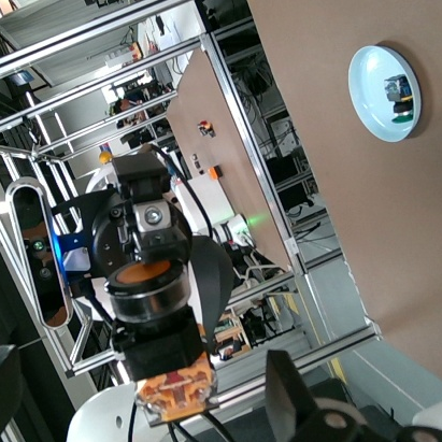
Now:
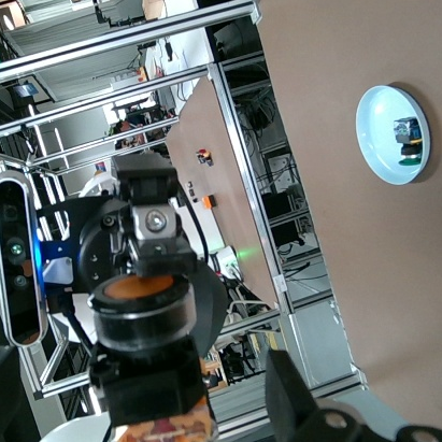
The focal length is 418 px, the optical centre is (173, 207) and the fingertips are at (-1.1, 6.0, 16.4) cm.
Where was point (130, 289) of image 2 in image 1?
[137, 275]
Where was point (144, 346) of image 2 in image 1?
[152, 318]
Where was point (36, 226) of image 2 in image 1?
[52, 222]
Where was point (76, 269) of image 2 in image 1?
[92, 257]
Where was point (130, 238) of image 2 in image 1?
[134, 231]
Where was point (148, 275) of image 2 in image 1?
[150, 262]
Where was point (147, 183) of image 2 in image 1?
[143, 183]
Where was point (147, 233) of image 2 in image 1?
[147, 226]
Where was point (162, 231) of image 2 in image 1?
[159, 223]
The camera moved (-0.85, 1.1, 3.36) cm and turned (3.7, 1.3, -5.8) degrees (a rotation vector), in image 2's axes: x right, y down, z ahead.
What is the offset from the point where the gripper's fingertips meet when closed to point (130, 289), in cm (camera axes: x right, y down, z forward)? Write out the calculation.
Same point in image 1: (137, 275)
Lens distortion: small
Without the rotation = (137, 275) rotated by (-3.7, -1.3, 5.8) degrees = (119, 299)
Shift in x = 119 - 130 = -11 px
Pixels from centre = 119 - 173 = -54 px
Depth = (focal length * move right - pixels from centre * move ahead) / shift = (418 * (-0.85) - (-54) * 3.36) / (-11) = (-355.3 - (-181.44)) / (-11) = -173.86 / (-11) = 15.8 cm
Right of the camera = (x - centre x) * depth / focal length = (130 - 173) * 15.8 / 418 = -1.6 cm
Down from the camera = (y - centre y) * depth / focal length = (289 - 207) * 15.8 / 418 = 3.1 cm
From the fingertips = (right, down, depth) - fingertips = (-1.6, 3.1, 15.8) - (-1.1, 6.0, 16.4) = (-0.5, -2.9, -0.6) cm
Between the fingers? no
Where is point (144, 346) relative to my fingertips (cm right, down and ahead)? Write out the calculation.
Same point in image 1: (152, 318)
Lens distortion: small
Without the rotation = (152, 318) rotated by (-3.7, -1.3, 5.8) degrees = (129, 344)
Shift in x = 129 - 144 = -15 px
Pixels from centre = 129 - 173 = -44 px
Depth = (focal length * move right - pixels from centre * move ahead) / shift = (418 * (-0.85) - (-44) * 3.36) / (-15) = (-355.3 - (-147.84)) / (-15) = -207.46 / (-15) = 13.8 cm
Right of the camera = (x - centre x) * depth / focal length = (144 - 173) * 13.8 / 418 = -1.0 cm
Down from the camera = (y - centre y) * depth / focal length = (346 - 207) * 13.8 / 418 = 4.6 cm
From the fingertips = (right, down, depth) - fingertips = (-1.0, 4.6, 13.8) - (-1.1, 6.0, 16.4) = (0.1, -1.4, -2.6) cm
Between the fingers? maybe
